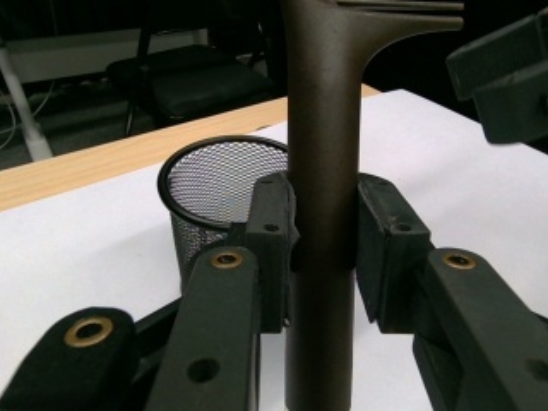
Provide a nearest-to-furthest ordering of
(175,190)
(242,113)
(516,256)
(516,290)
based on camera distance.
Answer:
(175,190)
(516,290)
(516,256)
(242,113)

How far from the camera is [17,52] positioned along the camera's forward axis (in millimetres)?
1349

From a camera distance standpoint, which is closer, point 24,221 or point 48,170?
point 24,221

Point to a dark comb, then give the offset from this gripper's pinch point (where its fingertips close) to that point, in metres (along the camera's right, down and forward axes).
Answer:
(321, 172), offset (-0.006, -0.010, -0.027)

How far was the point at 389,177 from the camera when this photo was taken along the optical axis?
393 mm

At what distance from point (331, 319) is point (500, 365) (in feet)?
0.15

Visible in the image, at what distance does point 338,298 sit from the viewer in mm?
90

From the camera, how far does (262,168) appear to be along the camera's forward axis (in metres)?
0.25

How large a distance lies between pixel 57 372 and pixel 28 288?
25.7 cm

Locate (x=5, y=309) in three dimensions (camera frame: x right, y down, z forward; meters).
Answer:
(-0.175, 0.068, 0.253)

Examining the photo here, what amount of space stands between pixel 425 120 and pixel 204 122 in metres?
0.30

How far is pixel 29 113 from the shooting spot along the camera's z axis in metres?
1.44

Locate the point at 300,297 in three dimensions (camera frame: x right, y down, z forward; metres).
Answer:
(0.007, 0.022, 0.091)

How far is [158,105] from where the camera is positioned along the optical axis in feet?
3.22

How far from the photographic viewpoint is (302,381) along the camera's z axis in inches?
3.57

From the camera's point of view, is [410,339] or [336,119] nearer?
[336,119]

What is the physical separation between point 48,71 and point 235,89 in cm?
82.9

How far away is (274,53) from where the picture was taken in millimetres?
1243
